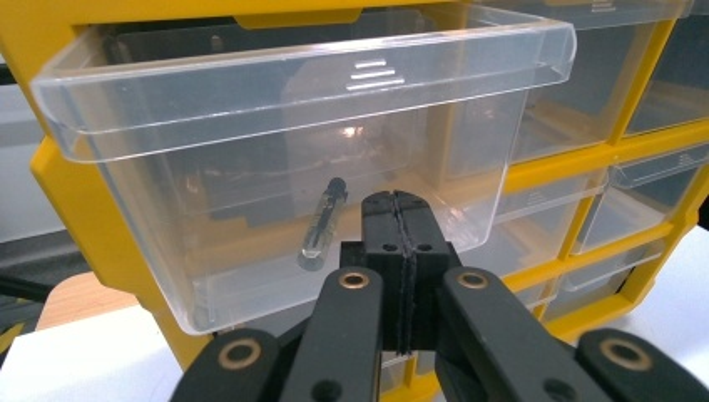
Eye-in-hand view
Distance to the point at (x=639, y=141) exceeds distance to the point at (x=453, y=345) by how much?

0.148 meters

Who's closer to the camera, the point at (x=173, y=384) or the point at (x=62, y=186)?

The point at (x=62, y=186)

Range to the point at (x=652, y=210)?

0.284 meters

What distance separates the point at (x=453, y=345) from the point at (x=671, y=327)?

0.419 meters

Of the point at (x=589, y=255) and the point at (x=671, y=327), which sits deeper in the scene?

The point at (x=671, y=327)

